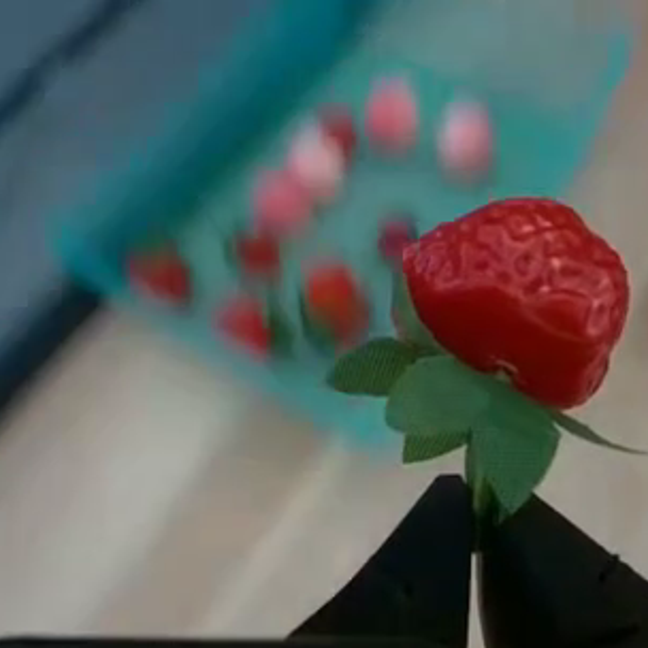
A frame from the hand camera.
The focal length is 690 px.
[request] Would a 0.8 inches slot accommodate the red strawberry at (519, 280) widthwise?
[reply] no
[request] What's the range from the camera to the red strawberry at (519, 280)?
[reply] about 3.8 inches
